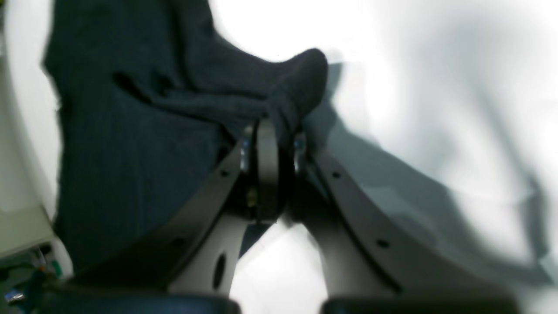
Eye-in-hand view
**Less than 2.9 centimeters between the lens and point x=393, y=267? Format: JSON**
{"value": false}

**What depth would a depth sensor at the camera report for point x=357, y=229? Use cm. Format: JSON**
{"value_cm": 6.1}

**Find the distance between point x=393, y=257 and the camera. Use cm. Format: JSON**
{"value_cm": 5.4}

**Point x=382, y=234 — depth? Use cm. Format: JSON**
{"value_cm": 6.0}

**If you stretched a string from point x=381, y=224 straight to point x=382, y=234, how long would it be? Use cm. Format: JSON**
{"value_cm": 0.3}

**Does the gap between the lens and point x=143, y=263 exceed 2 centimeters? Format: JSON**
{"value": true}

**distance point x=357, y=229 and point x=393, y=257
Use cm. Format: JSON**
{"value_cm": 1.0}

